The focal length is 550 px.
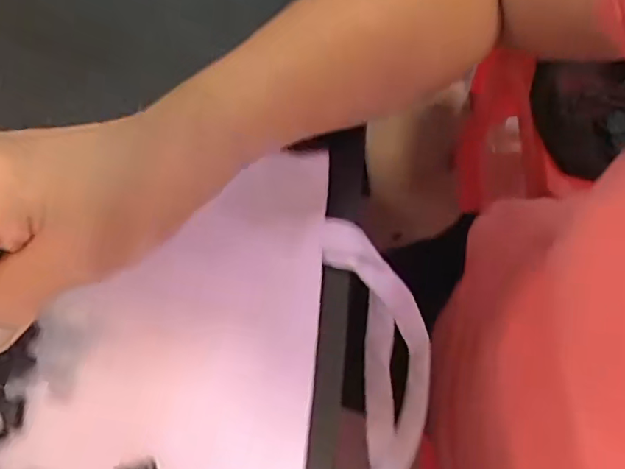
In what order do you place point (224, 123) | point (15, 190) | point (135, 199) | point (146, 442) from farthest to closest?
point (146, 442) → point (224, 123) → point (135, 199) → point (15, 190)

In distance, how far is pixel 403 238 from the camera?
3.551ft

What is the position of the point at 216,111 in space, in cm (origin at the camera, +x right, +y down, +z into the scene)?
(-3.8, -5.1, 23.2)

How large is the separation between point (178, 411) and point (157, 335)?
4.0cm

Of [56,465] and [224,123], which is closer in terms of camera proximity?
[224,123]

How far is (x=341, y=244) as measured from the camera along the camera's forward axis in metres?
0.302

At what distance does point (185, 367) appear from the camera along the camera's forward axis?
11.61 inches

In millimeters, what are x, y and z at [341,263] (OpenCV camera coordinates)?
(17, 15, 299)

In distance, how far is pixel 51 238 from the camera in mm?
201

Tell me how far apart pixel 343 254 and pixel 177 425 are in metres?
0.118

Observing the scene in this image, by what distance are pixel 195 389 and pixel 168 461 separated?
34 millimetres

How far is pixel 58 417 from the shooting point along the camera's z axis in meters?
0.303

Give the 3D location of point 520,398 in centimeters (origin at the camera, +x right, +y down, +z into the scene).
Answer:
(11.6, 9.1, 29.7)

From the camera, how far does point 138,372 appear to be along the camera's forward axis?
0.981ft

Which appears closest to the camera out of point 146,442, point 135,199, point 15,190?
point 15,190

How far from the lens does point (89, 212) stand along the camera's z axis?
0.667ft

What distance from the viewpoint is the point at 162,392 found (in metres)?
0.293

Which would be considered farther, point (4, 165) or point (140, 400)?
point (140, 400)

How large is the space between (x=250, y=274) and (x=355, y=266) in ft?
0.185

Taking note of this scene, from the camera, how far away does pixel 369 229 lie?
3.527ft

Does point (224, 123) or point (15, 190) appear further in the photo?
point (224, 123)

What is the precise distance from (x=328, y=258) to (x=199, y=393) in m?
0.093

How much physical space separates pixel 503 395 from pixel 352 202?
0.765 metres
